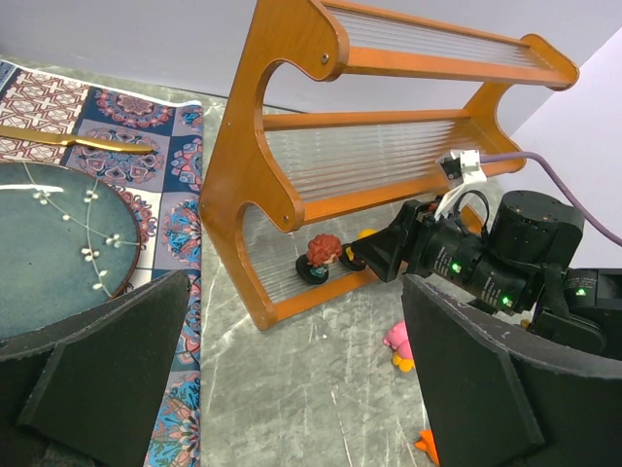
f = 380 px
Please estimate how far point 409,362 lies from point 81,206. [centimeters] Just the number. 42.8
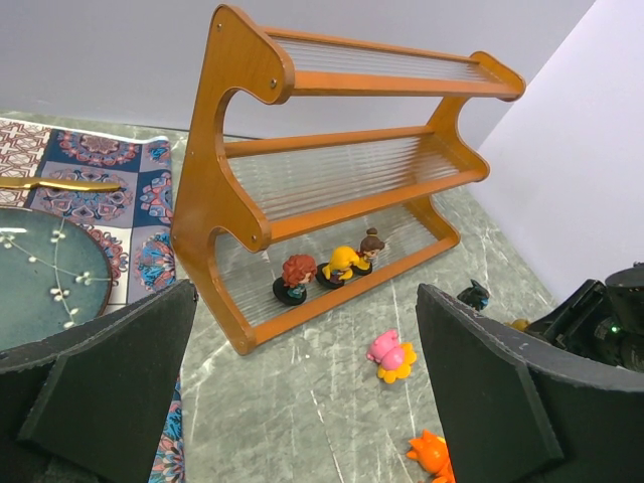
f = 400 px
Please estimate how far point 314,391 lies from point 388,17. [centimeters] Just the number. 60.1
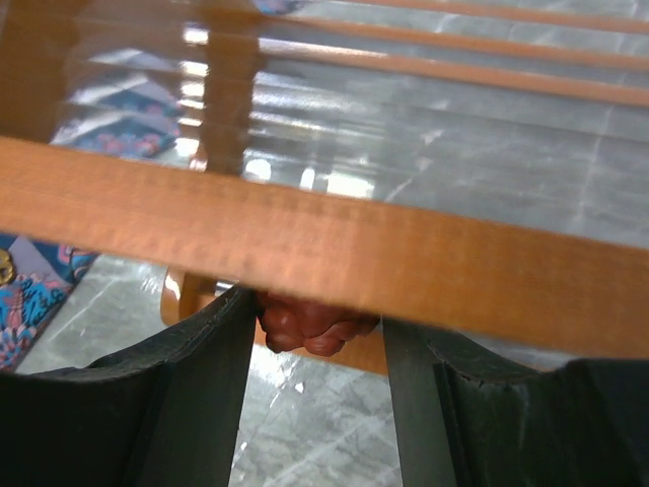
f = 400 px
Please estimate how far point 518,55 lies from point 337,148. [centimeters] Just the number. 11.8
